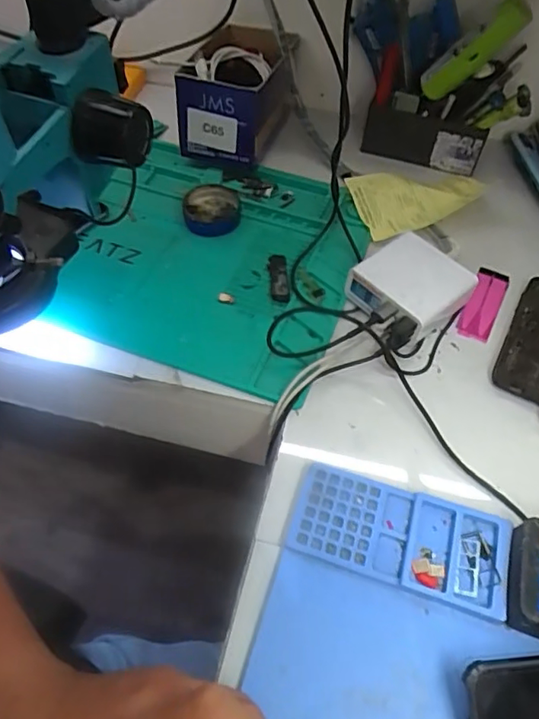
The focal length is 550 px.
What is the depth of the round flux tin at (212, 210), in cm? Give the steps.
Edges: (181, 209), (241, 209)
True size ≈ 6.6 cm
Size in the image = 241 − 181 = 60 px
Distance from the camera = focal length × true size ÷ size in the image = 550 × 6.6 ÷ 60 = 60.5 cm
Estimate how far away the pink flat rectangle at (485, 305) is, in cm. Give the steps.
Edges: (495, 271), (469, 338)
True size ≈ 7.1 cm
Size in the image = √((495 − 469)² + (338 − 271)²) = 72 px
Distance from the camera = focal length × true size ÷ size in the image = 550 × 7.1 ÷ 72 = 54.2 cm
